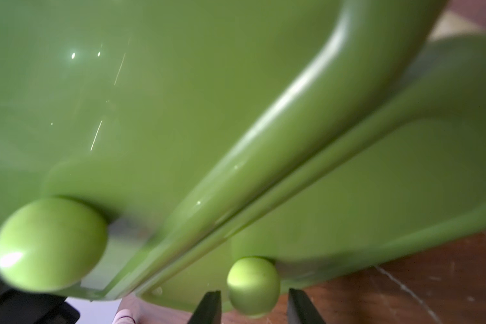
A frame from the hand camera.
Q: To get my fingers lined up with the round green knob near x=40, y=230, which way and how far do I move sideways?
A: I'd say 4.7 centimetres left.
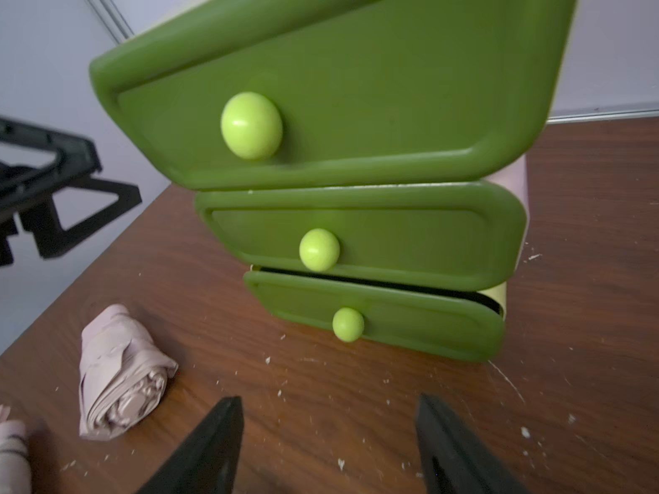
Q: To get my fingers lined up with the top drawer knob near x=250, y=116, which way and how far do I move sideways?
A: I'd say 2.5 centimetres left.
